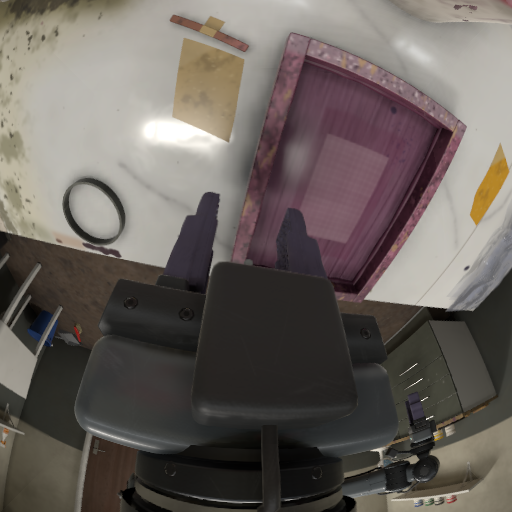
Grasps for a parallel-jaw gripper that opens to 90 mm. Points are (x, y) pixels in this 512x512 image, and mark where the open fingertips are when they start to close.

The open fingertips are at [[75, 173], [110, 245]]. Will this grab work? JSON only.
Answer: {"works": true}

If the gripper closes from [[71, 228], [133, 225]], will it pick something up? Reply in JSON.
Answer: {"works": true}

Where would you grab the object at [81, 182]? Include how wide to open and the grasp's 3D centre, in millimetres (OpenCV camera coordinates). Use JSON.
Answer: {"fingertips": [[66, 180], [122, 241]], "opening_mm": 90, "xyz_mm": [-165, -45, 202]}

